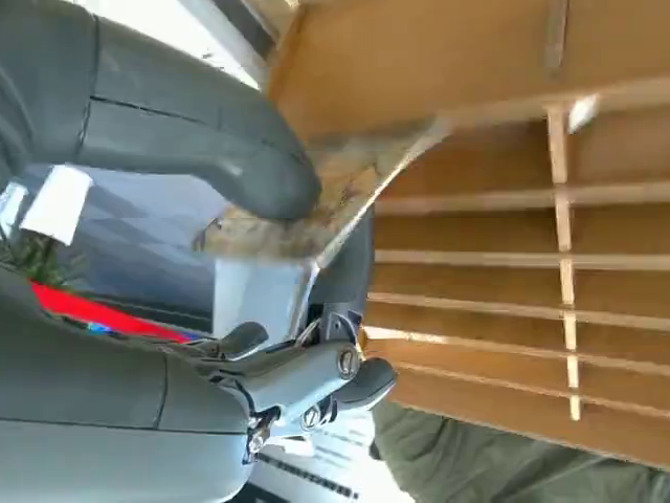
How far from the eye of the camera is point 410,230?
0.178 m

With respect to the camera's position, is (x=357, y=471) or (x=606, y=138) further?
(x=357, y=471)

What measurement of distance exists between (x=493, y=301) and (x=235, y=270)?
120.8cm

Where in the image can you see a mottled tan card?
(327, 204)

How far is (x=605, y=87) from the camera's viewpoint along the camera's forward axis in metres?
0.111

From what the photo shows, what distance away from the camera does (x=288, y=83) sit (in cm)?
17.6

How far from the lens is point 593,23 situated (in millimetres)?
118

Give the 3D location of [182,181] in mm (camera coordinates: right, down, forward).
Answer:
(-809, -369, 2347)

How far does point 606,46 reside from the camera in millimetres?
114

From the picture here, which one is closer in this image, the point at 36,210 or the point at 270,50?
the point at 270,50

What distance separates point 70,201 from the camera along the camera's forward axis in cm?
246.4

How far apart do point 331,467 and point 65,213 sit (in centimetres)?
391.2

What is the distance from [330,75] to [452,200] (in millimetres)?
63

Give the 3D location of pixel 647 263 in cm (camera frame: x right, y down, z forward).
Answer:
(8.9, 0.3, 13.5)

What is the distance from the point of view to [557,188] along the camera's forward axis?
0.433 feet

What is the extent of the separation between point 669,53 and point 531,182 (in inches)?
1.68

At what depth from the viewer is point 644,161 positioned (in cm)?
12.4

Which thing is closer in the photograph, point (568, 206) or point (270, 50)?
point (568, 206)
